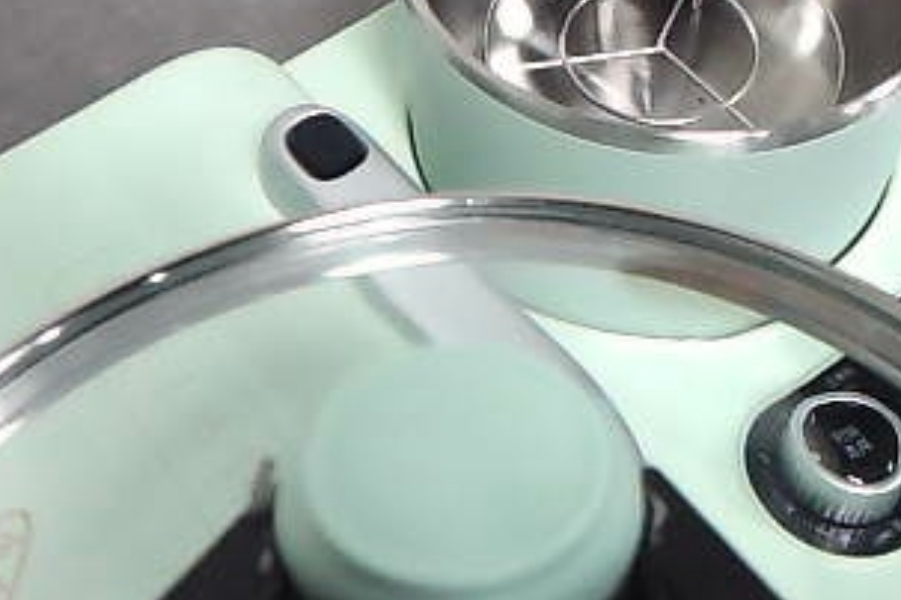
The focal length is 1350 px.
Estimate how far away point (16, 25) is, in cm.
54.2
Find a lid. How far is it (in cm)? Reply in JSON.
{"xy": [504, 497], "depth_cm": 10.5}
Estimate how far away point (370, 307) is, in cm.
27.2
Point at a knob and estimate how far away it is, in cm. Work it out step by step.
Pixel: (845, 444)
Endpoints: (845, 393), (845, 524)
Size in the image = 524 - 393 = 131 px
Actual size ≈ 3.4 cm
Distance from the camera = focal length * actual size / size in the image = 1350 * 3.4 / 131 = 35.0 cm
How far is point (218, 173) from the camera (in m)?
0.389
